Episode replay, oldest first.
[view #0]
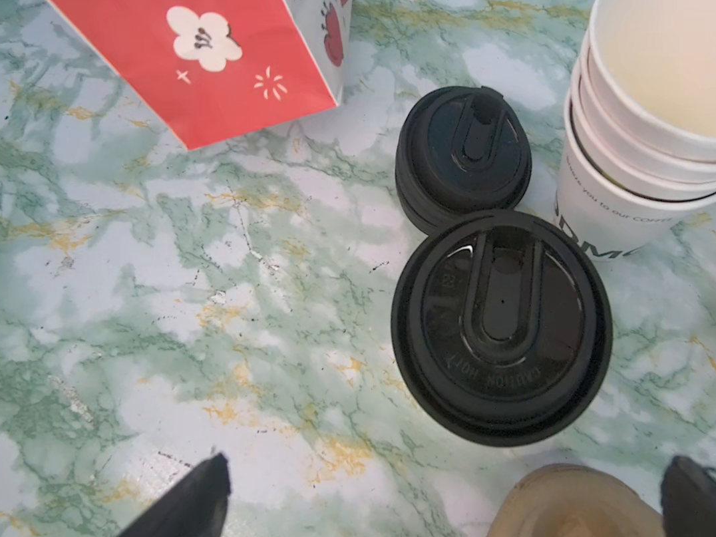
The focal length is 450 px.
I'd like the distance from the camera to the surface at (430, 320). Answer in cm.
It's roughly 17.0 cm from the lens.
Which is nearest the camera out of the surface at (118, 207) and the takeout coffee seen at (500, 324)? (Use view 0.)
The takeout coffee seen at (500, 324) is nearer the lens.
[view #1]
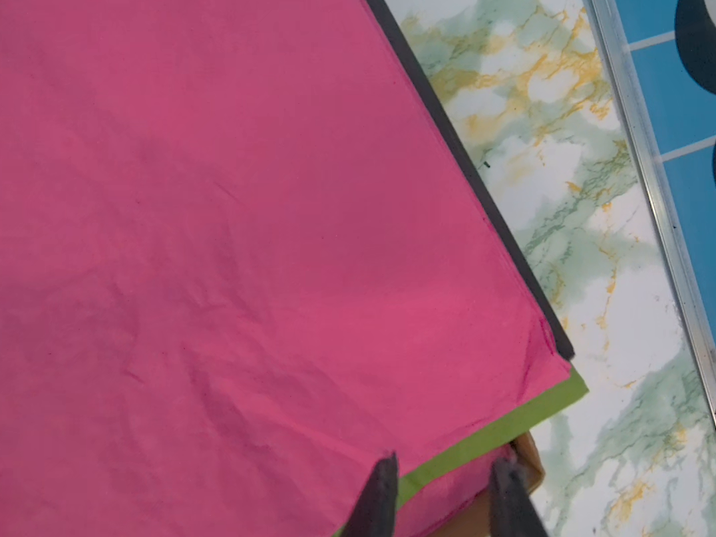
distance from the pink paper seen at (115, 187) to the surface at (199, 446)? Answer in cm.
Roughly 8.0 cm in a straight line.
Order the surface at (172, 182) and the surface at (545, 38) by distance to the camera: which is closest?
the surface at (172, 182)
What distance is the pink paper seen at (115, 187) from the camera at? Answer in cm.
Its depth is about 15.2 cm.
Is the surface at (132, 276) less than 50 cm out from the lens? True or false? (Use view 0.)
True.
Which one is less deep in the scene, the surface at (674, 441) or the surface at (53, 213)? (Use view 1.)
The surface at (53, 213) is closer.
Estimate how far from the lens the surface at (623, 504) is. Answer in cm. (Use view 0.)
It's about 16.6 cm away.
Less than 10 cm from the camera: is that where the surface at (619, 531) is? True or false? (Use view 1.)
False.
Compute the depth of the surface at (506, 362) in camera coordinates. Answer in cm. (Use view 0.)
Looks like 15.8 cm.
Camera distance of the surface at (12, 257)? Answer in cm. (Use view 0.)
It's 38.3 cm away.
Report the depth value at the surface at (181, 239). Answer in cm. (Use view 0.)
About 35.5 cm.
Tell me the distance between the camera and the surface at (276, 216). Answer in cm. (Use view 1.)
Close to 14.9 cm.
